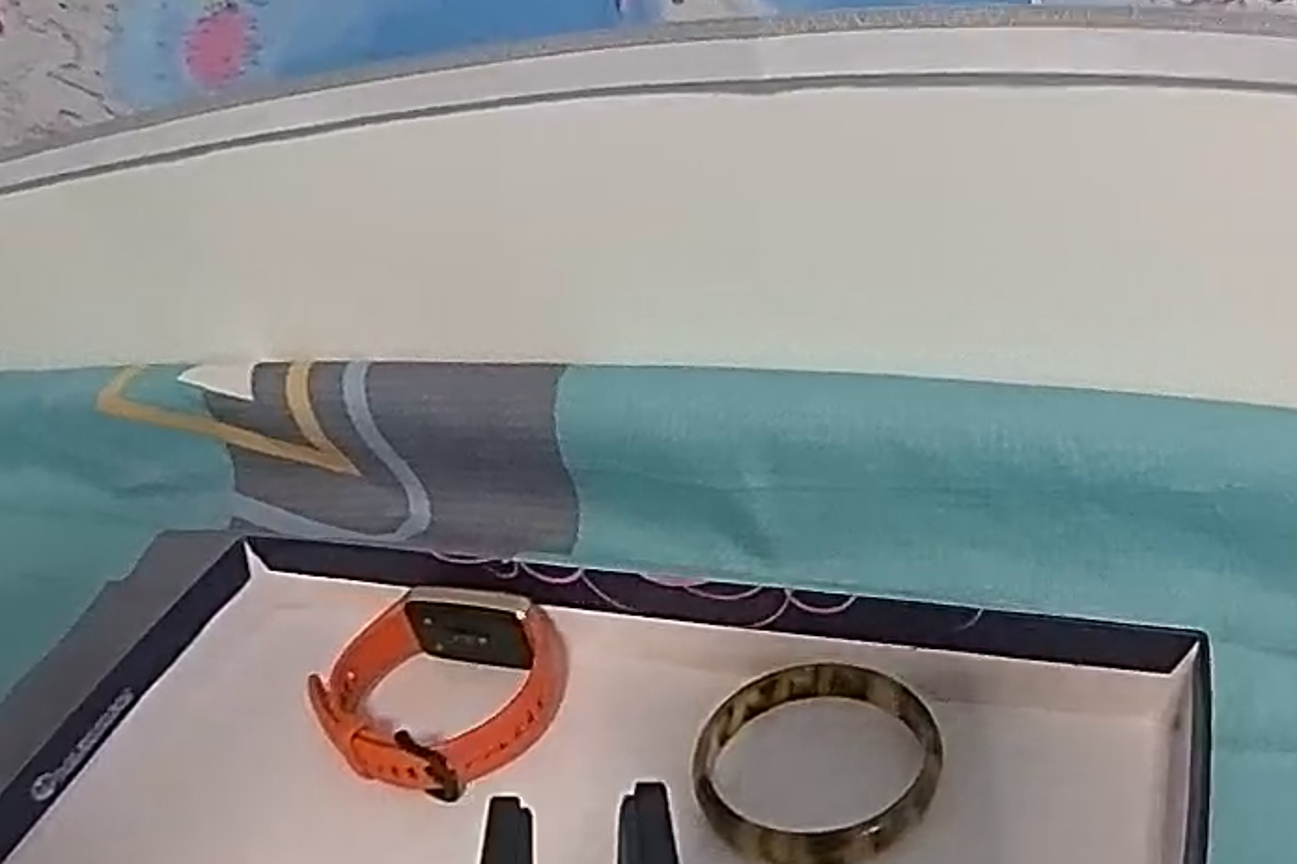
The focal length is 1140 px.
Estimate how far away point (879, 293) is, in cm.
32.9
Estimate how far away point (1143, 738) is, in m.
0.257
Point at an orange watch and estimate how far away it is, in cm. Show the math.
Location: (441, 626)
Opposite edges: (347, 762), (544, 614)
Apparent size = √((544 − 347)² + (762 − 614)²) = 246 px
Actual size ≈ 6.8 cm
Depth = focal length × actual size ÷ apparent size = 1140 × 6.8 ÷ 246 = 31.5 cm
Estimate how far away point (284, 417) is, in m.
0.446
